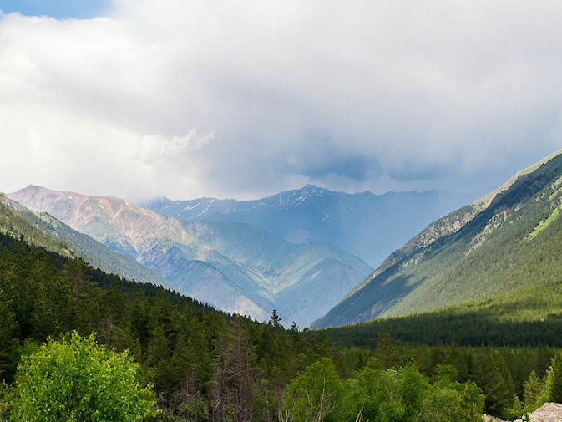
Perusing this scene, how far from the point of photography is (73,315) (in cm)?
7713

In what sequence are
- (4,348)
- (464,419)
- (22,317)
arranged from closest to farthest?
(464,419) → (4,348) → (22,317)

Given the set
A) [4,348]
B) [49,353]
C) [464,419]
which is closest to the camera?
[49,353]

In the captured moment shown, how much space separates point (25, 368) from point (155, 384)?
56540mm

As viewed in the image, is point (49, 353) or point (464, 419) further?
point (464, 419)

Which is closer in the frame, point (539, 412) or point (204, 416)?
point (539, 412)

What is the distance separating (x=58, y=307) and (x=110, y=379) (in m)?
63.9

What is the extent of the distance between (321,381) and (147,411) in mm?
53312

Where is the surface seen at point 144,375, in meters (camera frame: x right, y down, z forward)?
(-20.66, 24.89, 67.88)

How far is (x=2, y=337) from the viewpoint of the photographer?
5497cm

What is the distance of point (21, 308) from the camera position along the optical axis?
69109 millimetres

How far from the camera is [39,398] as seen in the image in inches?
799

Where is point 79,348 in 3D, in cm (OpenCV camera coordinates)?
(-985, 673, 2209)

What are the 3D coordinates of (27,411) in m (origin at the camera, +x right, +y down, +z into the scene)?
(-10.94, 8.68, 19.46)

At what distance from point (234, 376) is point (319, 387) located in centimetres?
1653

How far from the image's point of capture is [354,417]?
259ft

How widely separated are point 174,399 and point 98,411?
58781 mm

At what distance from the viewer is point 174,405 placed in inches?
2957

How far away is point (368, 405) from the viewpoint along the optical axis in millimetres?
78605

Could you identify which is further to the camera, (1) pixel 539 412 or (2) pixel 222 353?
(2) pixel 222 353

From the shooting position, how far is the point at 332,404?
233 ft

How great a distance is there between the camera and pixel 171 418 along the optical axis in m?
68.4

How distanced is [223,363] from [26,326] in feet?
104
